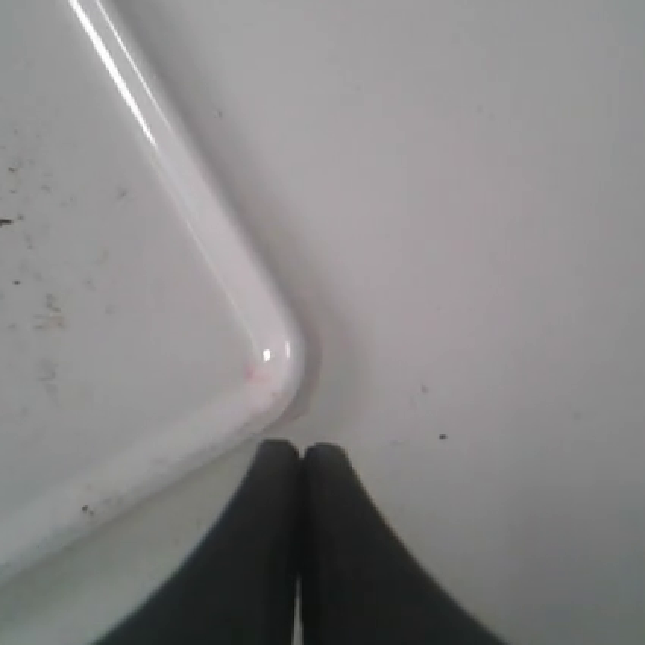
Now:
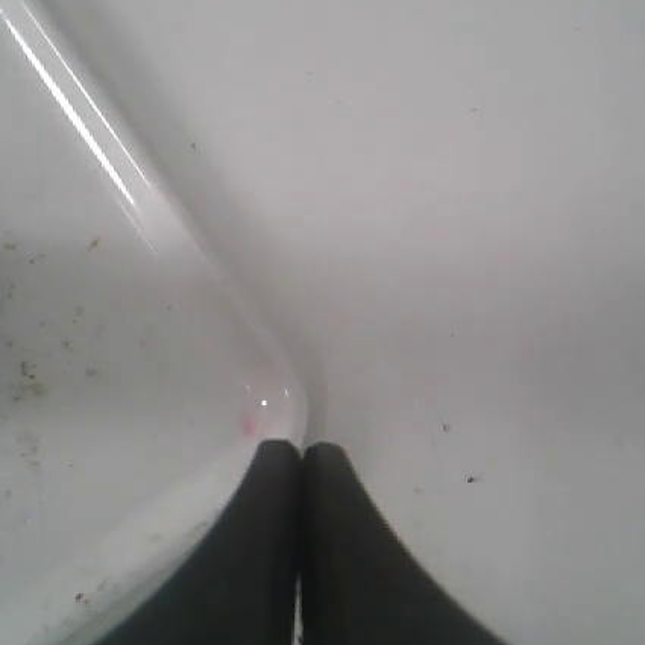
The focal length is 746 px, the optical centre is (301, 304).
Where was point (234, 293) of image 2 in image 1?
[247, 251]
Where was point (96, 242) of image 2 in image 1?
[126, 191]
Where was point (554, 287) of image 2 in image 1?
[535, 276]
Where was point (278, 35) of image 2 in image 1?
[306, 20]
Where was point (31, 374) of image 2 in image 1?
[56, 306]
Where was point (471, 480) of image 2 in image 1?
[442, 436]
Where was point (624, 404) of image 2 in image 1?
[586, 385]
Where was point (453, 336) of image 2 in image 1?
[440, 310]
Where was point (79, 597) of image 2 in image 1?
[85, 508]
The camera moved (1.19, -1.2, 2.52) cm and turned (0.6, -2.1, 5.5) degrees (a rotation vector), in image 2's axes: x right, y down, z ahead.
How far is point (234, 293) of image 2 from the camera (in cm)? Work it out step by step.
In image 1: (247, 251)
Lens distortion: small
Without the rotation = (247, 251) rotated by (-0.6, 2.1, -5.5) degrees = (270, 263)
Disparity in x = 270 - 234 = 36 px
Pixels from centre = 270 - 301 = -31 px
Depth = (focal length * move right - pixels from centre * move ahead) / disparity = (746 * 1.19 - (-31) * 2.52) / 36 = (887.74 - (-78.12)) / 36 = 965.86 / 36 = 26.8 cm
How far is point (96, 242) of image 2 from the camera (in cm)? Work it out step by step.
In image 1: (126, 191)
Lens distortion: small
Without the rotation = (126, 191) rotated by (-0.6, 2.1, -5.5) degrees = (145, 216)
Disparity in x = 145 - 96 = 49 px
Pixels from centre = 145 - 301 = -156 px
Depth = (focal length * move right - pixels from centre * move ahead) / disparity = (746 * 1.19 - (-156) * 2.52) / 49 = (887.74 - (-393.12)) / 49 = 1280.86 / 49 = 26.1 cm
